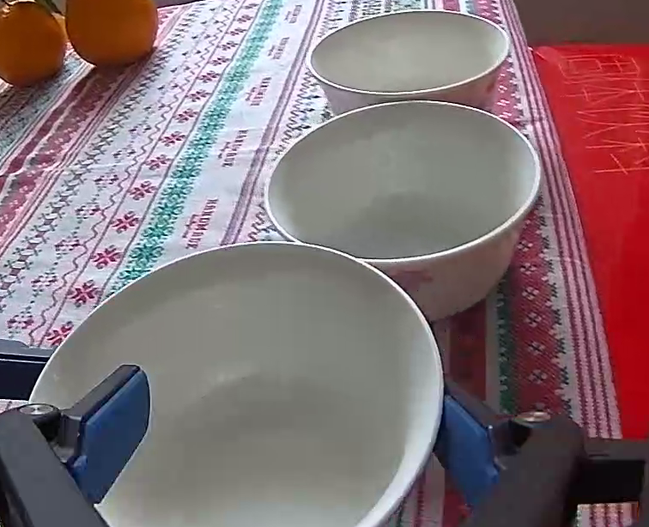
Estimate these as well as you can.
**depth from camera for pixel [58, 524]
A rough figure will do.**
6 centimetres

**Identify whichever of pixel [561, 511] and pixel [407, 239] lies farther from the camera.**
Pixel [407, 239]

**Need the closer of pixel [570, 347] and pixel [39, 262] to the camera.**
Pixel [570, 347]

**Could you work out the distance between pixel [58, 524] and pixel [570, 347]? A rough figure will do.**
21 centimetres

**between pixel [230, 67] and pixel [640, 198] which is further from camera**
Pixel [230, 67]

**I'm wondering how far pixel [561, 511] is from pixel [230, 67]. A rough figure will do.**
46 centimetres

